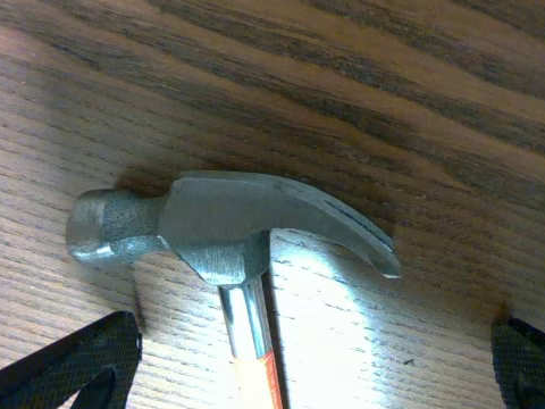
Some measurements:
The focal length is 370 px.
Does the hammer appear on the left or right relative to the tool tip? left
